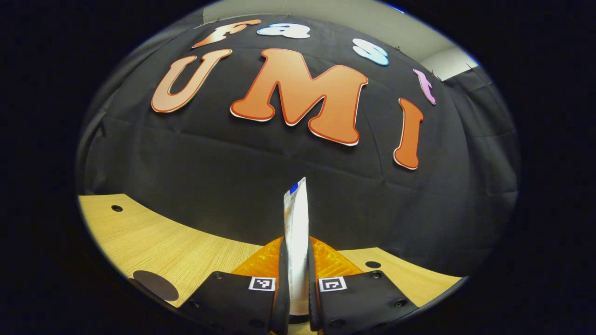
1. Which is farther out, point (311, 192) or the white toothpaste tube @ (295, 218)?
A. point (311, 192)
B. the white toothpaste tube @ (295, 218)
A.
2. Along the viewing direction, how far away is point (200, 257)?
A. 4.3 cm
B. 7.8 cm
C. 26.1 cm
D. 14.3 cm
C.
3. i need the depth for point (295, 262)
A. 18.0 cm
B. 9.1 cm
B.
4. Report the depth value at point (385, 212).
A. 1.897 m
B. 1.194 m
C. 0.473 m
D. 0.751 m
C.
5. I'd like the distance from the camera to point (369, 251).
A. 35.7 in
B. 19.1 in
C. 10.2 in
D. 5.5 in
B.
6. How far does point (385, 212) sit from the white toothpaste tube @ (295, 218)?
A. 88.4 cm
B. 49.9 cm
B.
